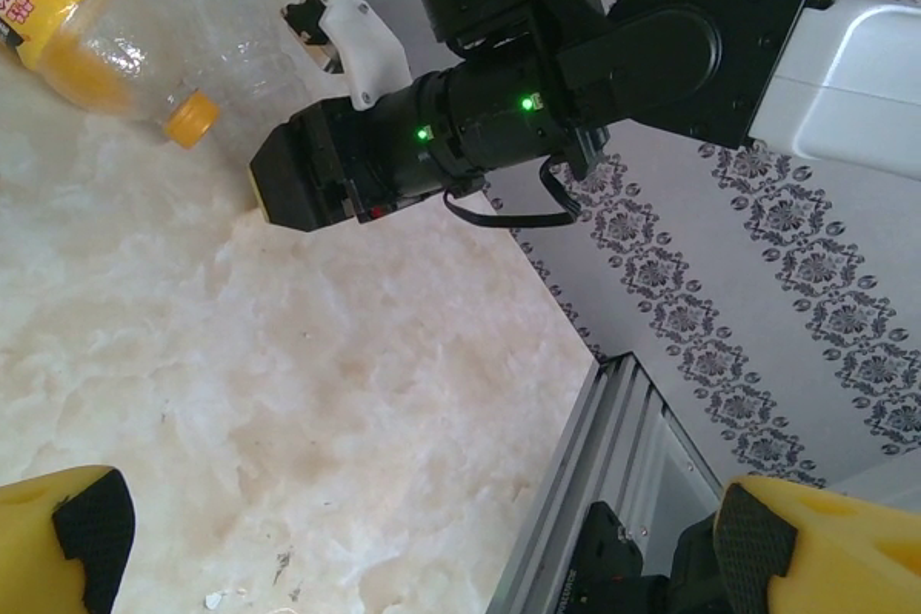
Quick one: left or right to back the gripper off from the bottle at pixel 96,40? Right.
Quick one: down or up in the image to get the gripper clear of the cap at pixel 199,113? Down.
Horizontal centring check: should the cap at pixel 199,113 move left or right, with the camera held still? Right.
